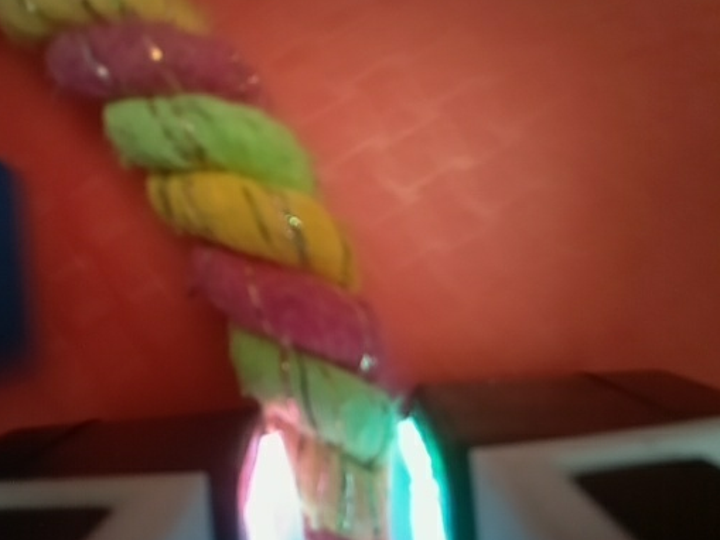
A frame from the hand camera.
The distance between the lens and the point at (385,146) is 84 millimeters.
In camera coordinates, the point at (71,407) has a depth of 76 millimeters.
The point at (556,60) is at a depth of 88 millimeters.
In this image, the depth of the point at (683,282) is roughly 90 millimeters.
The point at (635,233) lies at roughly 89 millimeters from the camera.
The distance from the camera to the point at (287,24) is 82 millimeters.
